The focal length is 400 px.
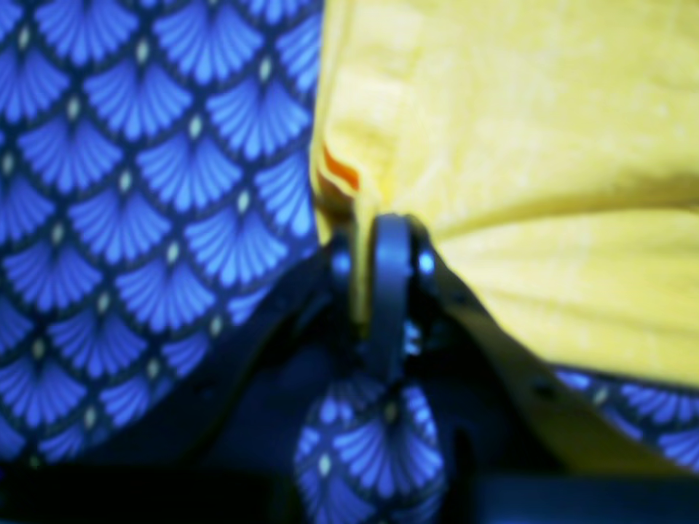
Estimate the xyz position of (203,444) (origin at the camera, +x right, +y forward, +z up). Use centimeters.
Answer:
(-2.0, 5.4, -2.5)

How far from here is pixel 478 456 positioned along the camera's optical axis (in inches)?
2.80

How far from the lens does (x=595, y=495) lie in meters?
0.038

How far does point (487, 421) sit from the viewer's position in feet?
0.223

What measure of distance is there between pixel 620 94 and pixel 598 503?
0.470ft

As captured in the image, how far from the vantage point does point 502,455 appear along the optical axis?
0.062 meters

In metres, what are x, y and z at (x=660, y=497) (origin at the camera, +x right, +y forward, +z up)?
(0.032, 0.038, -0.024)

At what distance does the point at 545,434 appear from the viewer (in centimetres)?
5.3

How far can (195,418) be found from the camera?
0.058 meters

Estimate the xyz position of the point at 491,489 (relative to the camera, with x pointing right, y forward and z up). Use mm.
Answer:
(14, 39, -23)

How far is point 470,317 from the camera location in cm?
8.0

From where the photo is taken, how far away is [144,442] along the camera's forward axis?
5.5 cm

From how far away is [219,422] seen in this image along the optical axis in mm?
58
